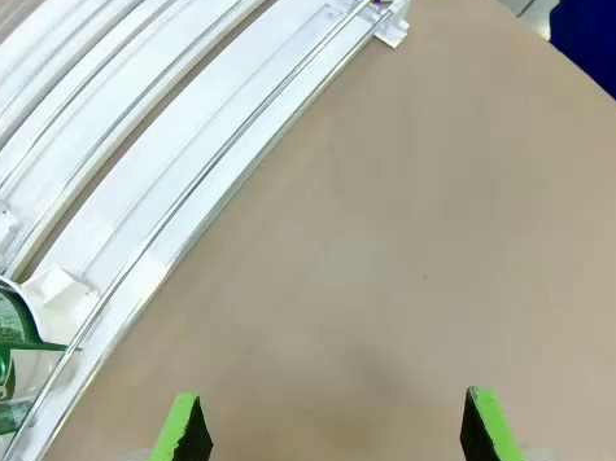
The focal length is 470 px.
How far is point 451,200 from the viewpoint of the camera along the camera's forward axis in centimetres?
27.8

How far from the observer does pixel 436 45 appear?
305 mm

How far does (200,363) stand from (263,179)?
10.9cm

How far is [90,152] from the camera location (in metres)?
0.26

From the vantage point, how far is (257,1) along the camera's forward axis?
295mm

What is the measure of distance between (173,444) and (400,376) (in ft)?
0.56

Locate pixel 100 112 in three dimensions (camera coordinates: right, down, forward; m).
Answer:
(-0.128, -0.073, 0.266)

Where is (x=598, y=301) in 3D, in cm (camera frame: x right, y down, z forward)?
(19.3, 4.6, 27.1)

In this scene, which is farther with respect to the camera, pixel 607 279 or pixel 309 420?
pixel 607 279

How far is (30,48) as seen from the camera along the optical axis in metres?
0.27

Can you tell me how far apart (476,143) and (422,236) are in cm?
7.6

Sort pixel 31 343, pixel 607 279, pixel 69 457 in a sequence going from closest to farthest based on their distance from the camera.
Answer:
pixel 31 343
pixel 69 457
pixel 607 279

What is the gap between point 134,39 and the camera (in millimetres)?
280

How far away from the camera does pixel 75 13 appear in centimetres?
28.2

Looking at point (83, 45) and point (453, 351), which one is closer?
point (453, 351)

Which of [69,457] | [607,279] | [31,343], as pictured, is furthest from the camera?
[607,279]

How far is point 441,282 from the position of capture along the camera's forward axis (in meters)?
0.27

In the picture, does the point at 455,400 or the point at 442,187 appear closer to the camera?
the point at 455,400

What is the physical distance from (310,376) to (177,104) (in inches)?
6.91

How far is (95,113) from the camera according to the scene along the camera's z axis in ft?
0.87

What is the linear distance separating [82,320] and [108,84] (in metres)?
0.14

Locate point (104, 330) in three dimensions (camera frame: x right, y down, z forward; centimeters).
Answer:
(-11.1, 5.3, 23.6)

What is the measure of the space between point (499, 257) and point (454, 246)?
0.03 meters
